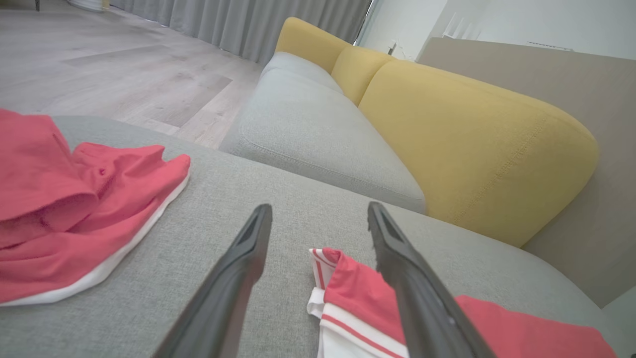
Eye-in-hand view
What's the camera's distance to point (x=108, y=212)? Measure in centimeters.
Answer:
Around 18 cm.
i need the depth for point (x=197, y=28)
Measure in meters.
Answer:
Around 3.01 m.
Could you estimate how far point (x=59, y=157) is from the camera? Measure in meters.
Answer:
Around 0.17 m.
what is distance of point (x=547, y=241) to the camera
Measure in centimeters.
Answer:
Around 68 cm.
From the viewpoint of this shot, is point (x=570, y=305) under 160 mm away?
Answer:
No.
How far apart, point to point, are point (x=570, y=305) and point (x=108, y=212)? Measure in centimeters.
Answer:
Around 67 cm.
